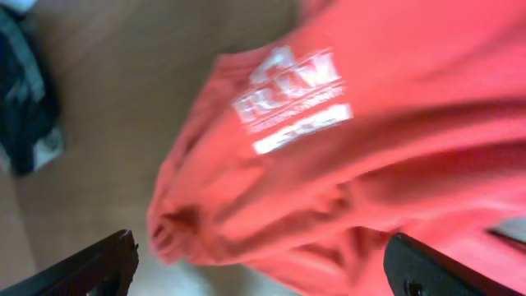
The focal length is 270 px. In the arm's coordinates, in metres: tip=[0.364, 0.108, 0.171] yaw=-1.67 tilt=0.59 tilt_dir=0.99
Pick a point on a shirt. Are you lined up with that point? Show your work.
Shirt: pixel (371, 148)
Where the gripper would land: (352, 165)
Offset right in the picture: about 0.013 m
Offset up in the picture: about 0.014 m
Picture right, in the arm's axes = (cos(yaw), sin(yaw)) = (cos(-1.67), sin(-1.67)) = (-0.099, -0.995)
Picture up, in the arm's axes = (-sin(yaw), cos(yaw)) = (0.995, -0.099)
Move = offset right * picture right + offset up * picture up = 0.013 * (-0.099, -0.995) + 0.014 * (0.995, -0.099) = (0.013, -0.014) m
Target = tip + move = (0.364, 0.108) + (0.013, -0.014) = (0.377, 0.094) m
Length of the move = sqrt(0.013^2 + (-0.014)^2) = 0.019 m
Lined up (within 0.02 m)? 0.019 < 0.02, so yes
